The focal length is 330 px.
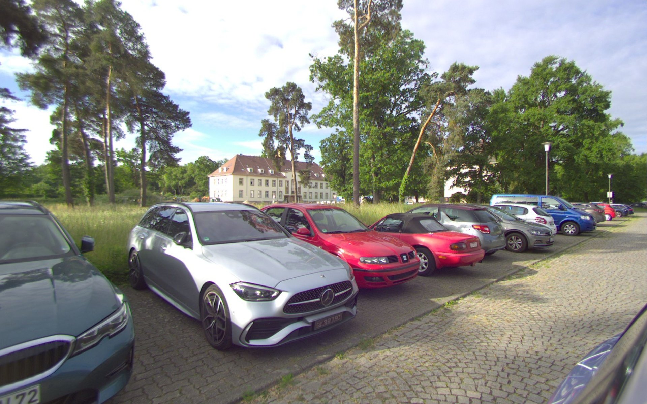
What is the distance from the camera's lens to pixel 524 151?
5918 cm

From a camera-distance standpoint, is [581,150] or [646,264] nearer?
[646,264]

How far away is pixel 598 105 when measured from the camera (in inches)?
2319

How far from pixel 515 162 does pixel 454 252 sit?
2218 inches

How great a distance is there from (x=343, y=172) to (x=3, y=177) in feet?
251

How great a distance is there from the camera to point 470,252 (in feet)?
22.0

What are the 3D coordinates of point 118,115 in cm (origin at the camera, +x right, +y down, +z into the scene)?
(-2302, -907, 3838)

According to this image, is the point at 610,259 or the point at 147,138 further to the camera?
the point at 147,138

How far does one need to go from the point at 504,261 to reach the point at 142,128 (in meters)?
42.4

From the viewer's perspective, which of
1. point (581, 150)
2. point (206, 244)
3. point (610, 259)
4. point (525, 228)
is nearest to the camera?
point (206, 244)

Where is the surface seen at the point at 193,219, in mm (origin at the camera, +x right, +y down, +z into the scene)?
(-1681, 268, 4487)

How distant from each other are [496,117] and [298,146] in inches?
1328

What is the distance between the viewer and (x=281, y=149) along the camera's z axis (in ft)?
193

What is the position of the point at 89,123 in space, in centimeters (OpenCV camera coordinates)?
(-3209, -1010, 4682)

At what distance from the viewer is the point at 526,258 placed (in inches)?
358

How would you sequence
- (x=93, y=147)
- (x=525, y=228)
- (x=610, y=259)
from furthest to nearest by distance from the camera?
(x=93, y=147) > (x=525, y=228) > (x=610, y=259)

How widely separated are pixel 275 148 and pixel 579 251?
5147 centimetres

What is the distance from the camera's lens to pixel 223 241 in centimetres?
429

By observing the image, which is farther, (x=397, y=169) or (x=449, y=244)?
(x=397, y=169)

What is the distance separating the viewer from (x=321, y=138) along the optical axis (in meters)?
77.9

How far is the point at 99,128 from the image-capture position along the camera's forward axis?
45403mm

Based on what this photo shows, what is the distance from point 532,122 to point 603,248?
6978cm

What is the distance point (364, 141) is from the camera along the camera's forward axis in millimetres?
46876
